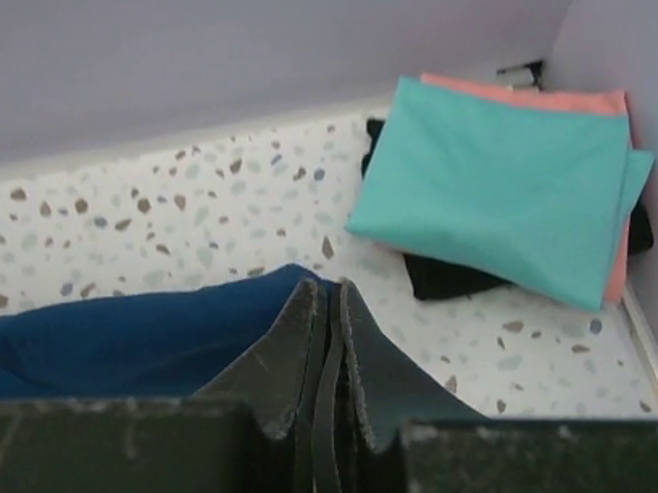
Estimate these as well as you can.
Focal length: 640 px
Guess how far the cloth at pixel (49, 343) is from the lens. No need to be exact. ~0.60m.
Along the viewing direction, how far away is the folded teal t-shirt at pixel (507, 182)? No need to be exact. ~0.60m.
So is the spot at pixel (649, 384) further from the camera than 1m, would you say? No.
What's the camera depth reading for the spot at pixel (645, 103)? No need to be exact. ~0.60m.
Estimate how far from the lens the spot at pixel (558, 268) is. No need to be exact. ~0.56m.
